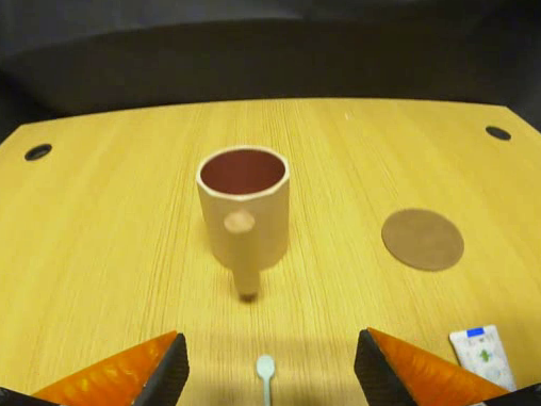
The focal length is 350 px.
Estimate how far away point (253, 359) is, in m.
0.228
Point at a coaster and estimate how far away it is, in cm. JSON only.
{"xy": [422, 240], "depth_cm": 31.5}
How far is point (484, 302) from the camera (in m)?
0.257
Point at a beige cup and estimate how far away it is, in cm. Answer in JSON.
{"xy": [242, 173], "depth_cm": 30.1}
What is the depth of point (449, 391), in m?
0.089
